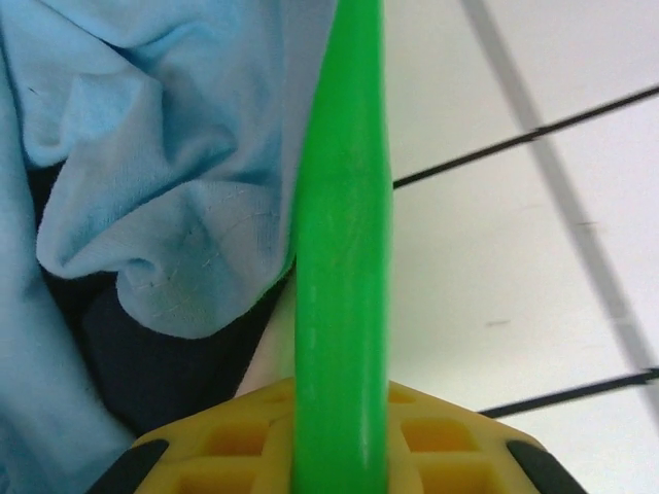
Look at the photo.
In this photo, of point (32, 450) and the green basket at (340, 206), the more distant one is point (32, 450).
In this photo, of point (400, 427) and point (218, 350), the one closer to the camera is point (400, 427).
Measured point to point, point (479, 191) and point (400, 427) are 12.5cm apart.
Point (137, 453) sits 6.1cm from the camera.
